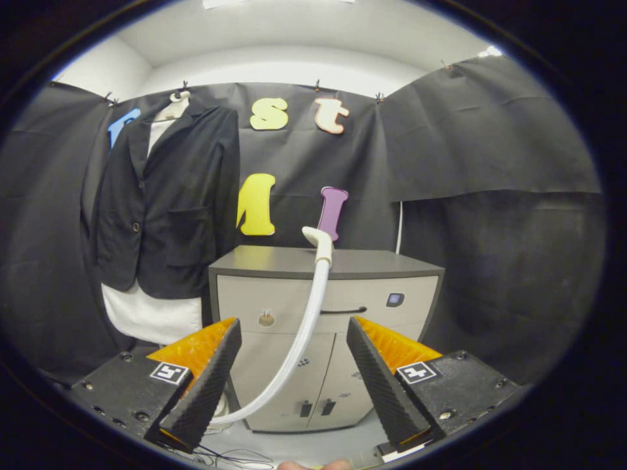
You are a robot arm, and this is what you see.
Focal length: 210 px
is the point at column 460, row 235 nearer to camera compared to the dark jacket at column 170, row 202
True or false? false
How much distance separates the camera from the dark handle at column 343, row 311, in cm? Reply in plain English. 39.0 centimeters from the camera.
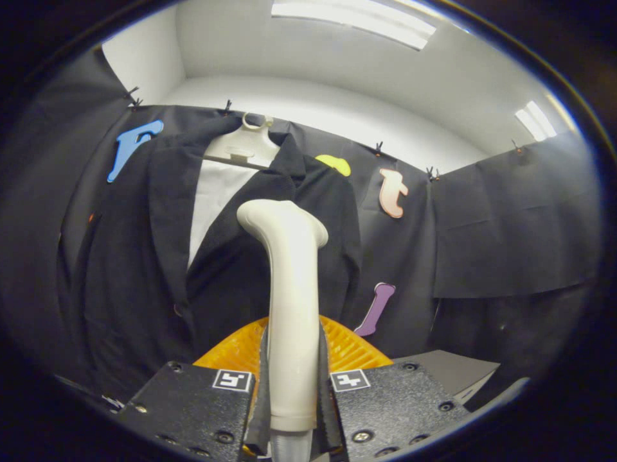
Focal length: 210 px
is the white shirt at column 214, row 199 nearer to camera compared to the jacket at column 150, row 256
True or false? false
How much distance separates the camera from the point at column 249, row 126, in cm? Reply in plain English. 32.0 centimeters from the camera.
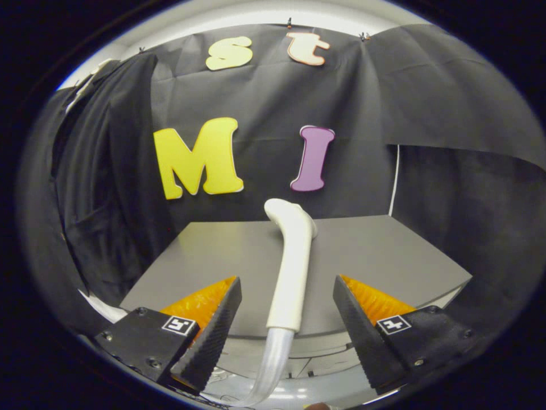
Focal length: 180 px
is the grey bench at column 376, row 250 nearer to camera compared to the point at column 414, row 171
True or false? true
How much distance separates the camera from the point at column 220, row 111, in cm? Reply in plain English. 57.8 centimeters from the camera.
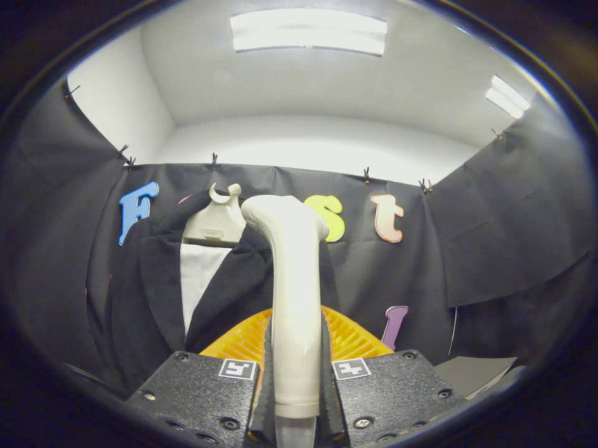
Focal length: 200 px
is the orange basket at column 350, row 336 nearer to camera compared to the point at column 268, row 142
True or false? true
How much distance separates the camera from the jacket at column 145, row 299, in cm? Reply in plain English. 22.4 centimeters from the camera.
